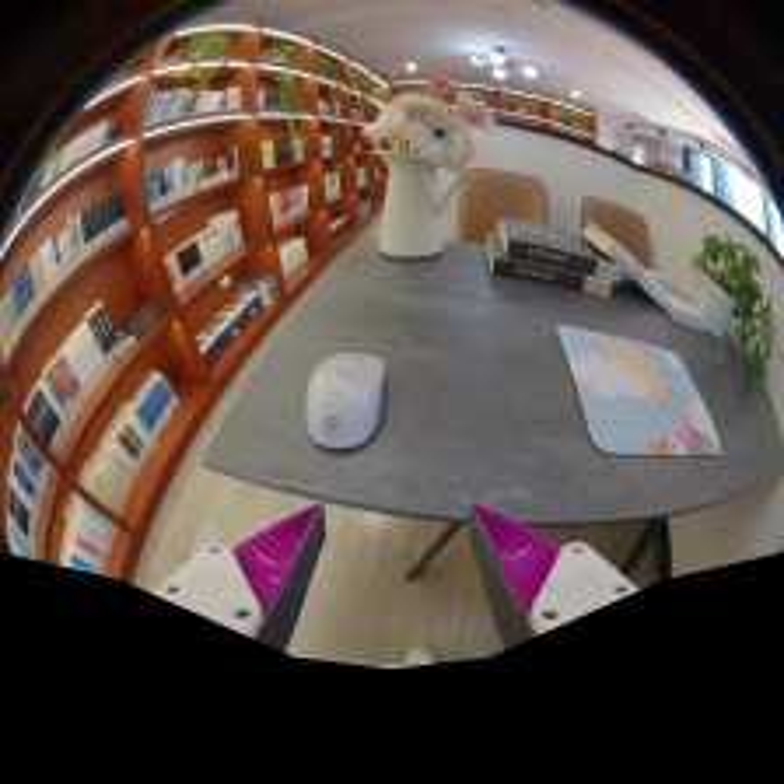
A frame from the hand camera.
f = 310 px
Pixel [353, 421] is two centimetres above the work surface.
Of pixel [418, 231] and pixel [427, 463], pixel [427, 463] is lower.
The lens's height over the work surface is twenty-two centimetres.
